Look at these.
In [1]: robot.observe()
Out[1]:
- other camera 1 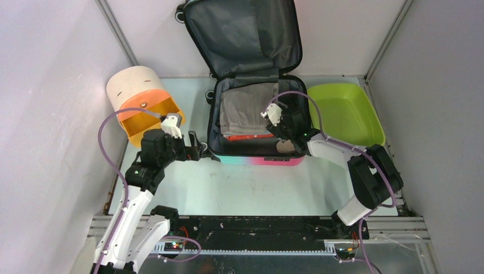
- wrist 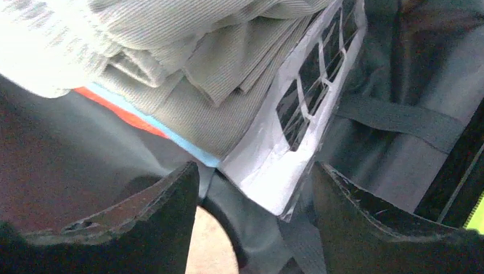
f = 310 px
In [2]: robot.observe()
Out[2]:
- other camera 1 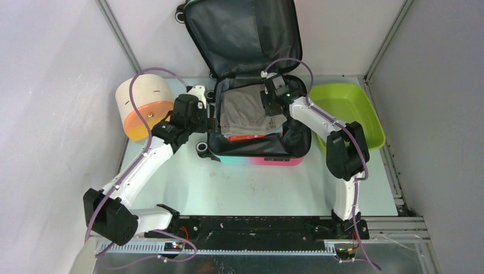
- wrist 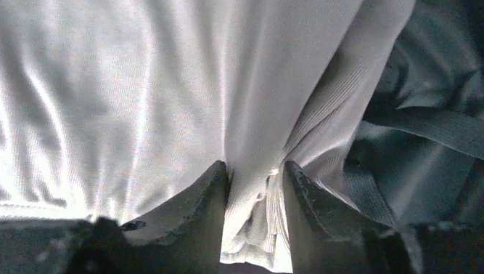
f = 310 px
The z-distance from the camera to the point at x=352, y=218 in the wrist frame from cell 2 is 0.08 metres.
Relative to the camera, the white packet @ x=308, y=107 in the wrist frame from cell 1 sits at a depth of 0.20 metres.
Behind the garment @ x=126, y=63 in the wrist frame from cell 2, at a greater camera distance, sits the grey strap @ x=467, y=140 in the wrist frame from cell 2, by 0.03 metres.
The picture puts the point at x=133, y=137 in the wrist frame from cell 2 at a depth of 0.16 metres.
